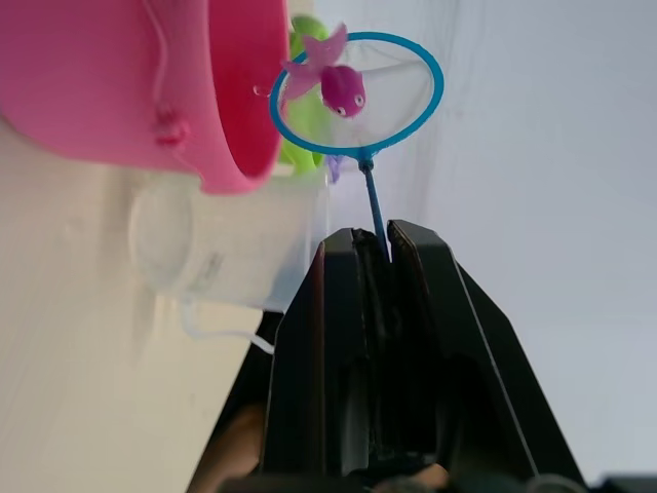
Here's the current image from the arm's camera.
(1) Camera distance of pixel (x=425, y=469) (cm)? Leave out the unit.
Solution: 6.5
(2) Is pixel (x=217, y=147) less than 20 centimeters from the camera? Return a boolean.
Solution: true
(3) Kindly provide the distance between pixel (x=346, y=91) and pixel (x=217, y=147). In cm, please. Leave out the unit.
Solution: 5.4
